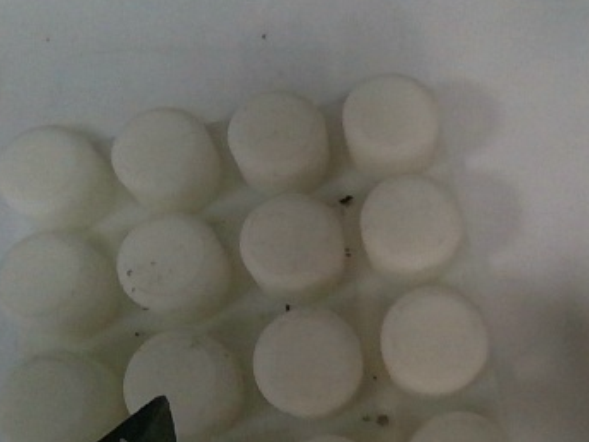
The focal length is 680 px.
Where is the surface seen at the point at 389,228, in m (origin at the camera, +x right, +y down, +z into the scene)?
(0.025, 0.002, 0.179)

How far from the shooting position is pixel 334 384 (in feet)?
0.530

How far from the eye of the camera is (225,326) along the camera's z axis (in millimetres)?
185

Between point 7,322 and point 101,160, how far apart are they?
5.4 centimetres

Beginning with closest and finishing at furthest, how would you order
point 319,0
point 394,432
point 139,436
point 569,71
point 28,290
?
point 139,436 → point 394,432 → point 28,290 → point 569,71 → point 319,0

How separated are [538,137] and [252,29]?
101mm

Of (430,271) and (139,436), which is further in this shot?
(430,271)

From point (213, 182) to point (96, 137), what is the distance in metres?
0.050

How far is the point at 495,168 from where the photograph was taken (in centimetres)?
20.2

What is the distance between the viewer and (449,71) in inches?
8.59

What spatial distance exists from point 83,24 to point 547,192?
164 millimetres

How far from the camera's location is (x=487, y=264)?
191 millimetres

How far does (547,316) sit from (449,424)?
0.050 metres

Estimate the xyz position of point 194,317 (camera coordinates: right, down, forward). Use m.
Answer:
(-0.026, 0.026, 0.185)

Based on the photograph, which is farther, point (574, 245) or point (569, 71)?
point (569, 71)

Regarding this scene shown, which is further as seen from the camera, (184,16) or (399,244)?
(184,16)

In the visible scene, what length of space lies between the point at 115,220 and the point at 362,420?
0.092 meters

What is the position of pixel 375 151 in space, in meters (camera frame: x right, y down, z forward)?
(0.023, -0.019, 0.192)

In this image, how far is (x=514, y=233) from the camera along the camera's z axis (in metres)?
0.193

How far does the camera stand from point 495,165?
0.665ft

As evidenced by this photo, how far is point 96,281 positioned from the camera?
0.188 m

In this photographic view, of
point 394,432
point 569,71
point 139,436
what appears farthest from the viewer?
point 569,71

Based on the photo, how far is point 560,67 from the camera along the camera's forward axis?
213 mm
